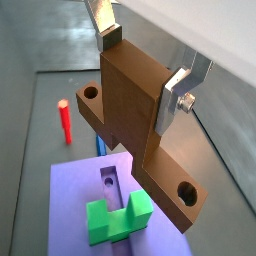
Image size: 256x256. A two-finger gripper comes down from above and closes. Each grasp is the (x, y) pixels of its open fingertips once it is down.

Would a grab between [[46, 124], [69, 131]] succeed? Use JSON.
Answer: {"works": false, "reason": "misses"}

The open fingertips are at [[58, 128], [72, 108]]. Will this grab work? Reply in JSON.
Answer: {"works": true}

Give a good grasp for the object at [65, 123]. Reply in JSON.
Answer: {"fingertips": [[55, 119], [73, 115]]}

